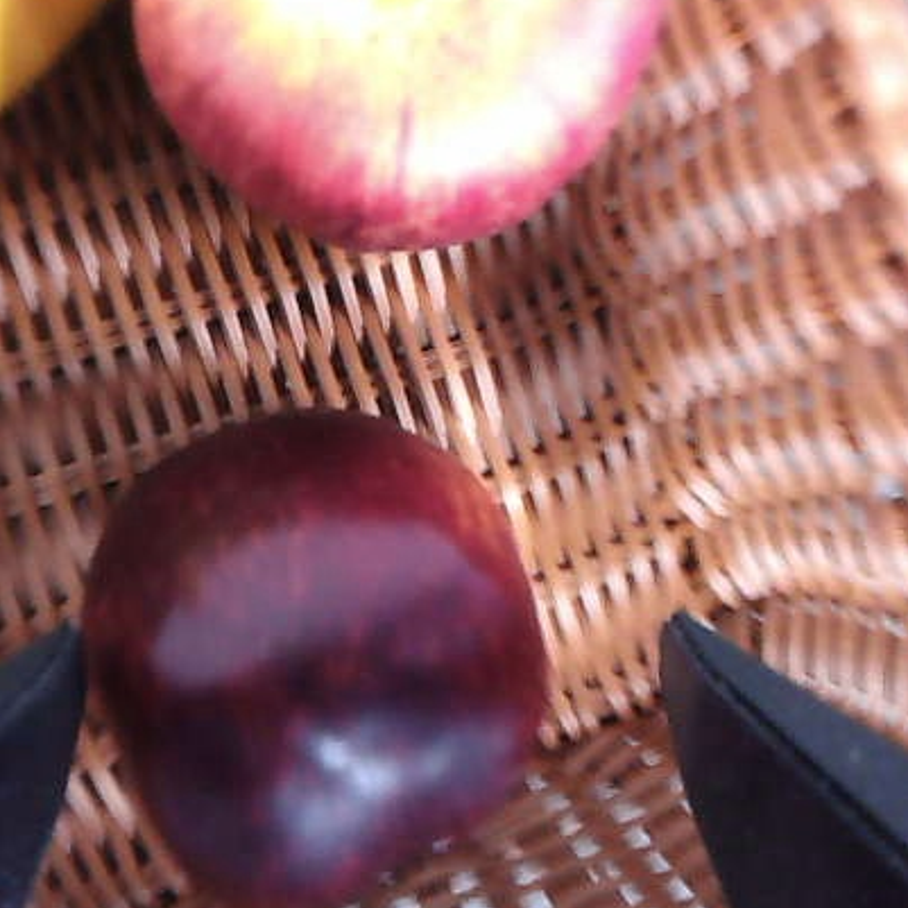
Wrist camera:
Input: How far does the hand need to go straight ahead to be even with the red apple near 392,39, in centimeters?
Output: About 2.0 cm along the axis.
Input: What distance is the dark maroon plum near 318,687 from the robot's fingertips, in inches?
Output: It measures 0.4 in.
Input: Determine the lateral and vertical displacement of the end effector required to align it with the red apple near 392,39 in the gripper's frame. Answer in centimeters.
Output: The gripper should go 0.1 cm to the right and 6.8 cm up.
